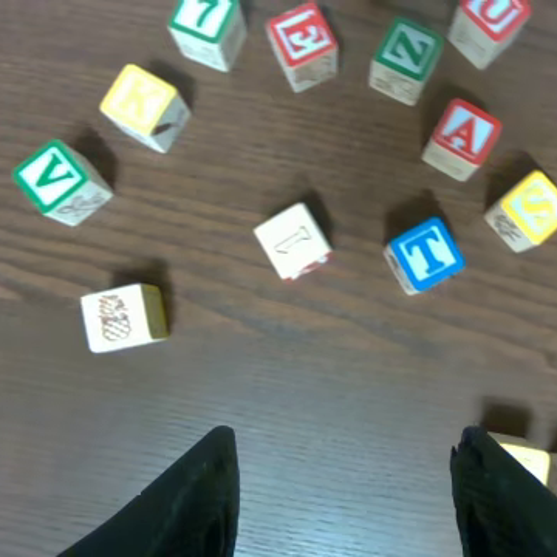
Operator: Moving the yellow block near (141, 95) the least distance sideways to touch a side border, which border, left or right, would it touch?
Robot: left
Operator: Rotating the image by a half turn, which half holds the pale block near (124, 314), right or left?
Robot: right
Operator: Trimming the image upward from its lower edge, which of the yellow block near (141, 95) or the pale block near (124, 314) is the first to be trimmed off?
Robot: the pale block
